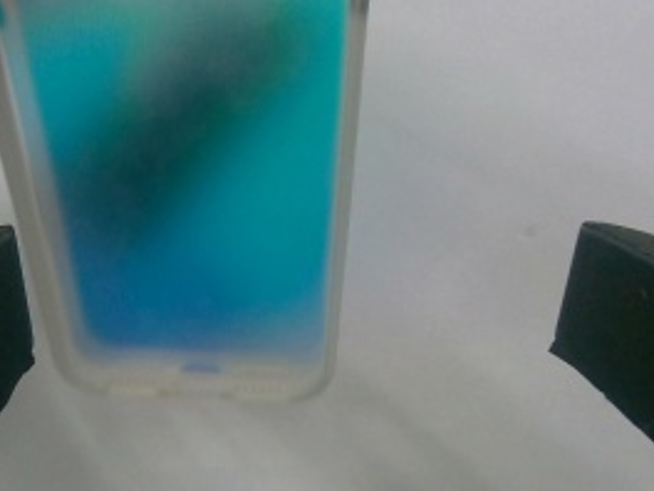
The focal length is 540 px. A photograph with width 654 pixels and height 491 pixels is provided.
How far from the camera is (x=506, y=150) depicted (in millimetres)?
220

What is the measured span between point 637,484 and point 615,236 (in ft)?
0.316

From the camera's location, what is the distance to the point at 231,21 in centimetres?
10.5

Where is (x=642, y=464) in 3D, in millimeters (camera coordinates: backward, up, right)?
(-152, -58, 82)

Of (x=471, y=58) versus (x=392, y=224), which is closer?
(x=392, y=224)

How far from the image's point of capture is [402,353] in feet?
0.585

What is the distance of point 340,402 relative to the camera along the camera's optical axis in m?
0.172

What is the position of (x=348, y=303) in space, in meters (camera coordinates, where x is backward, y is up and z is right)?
(-0.191, -0.020, 0.007)

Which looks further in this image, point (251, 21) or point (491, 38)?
point (491, 38)

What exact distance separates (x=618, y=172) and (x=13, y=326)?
7.94 inches

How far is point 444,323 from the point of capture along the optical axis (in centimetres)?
18.2

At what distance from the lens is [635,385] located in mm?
84

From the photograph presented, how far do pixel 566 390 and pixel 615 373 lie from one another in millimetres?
85

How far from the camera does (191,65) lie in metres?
0.109

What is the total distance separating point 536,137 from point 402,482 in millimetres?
140

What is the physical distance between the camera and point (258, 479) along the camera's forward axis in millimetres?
162

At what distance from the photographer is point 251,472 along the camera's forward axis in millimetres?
163

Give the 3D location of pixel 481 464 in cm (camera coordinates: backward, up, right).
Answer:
(-15.7, -6.1, 4.3)

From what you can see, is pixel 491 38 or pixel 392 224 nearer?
pixel 392 224

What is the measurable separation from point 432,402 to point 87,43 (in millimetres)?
135

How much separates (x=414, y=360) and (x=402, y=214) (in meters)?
0.059

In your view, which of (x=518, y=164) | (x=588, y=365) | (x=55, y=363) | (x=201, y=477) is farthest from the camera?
(x=518, y=164)

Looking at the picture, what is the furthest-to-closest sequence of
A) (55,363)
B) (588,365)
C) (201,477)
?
(55,363)
(201,477)
(588,365)
